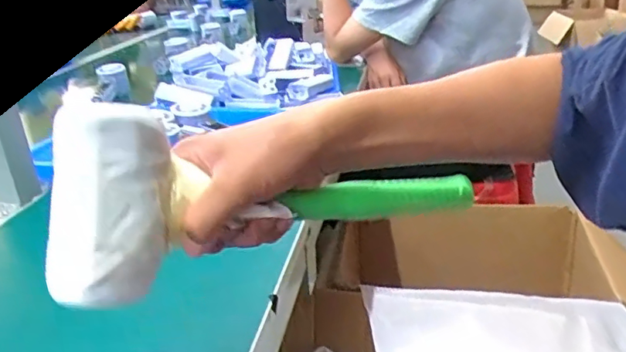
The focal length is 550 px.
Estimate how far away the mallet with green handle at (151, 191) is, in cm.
38.5
